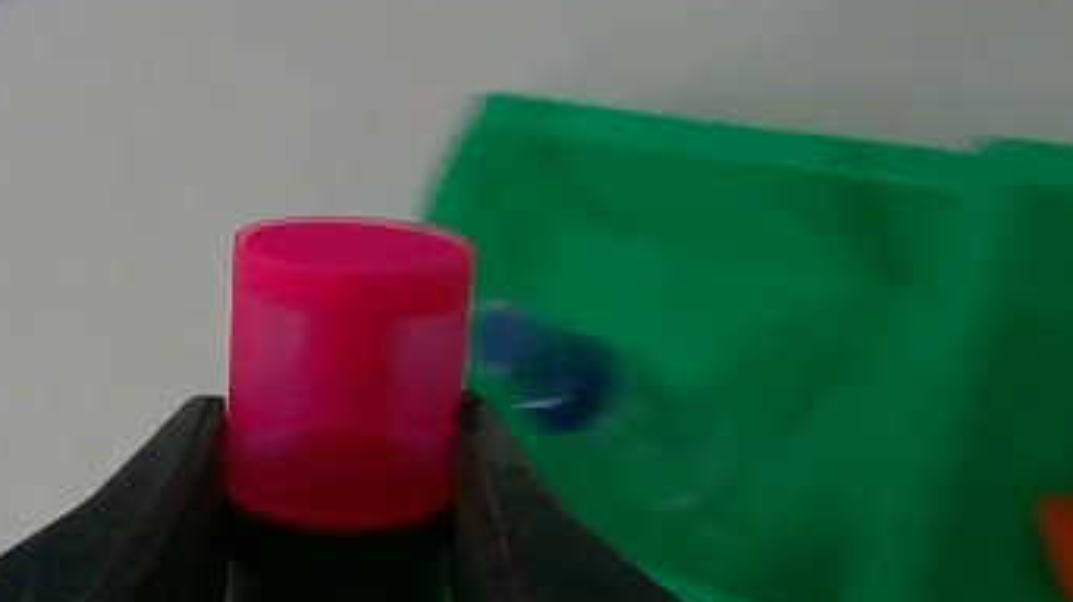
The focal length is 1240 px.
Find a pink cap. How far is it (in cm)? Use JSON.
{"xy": [349, 302], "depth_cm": 11.9}
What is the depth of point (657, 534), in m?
0.351
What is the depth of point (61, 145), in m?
0.551
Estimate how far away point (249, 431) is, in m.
0.127
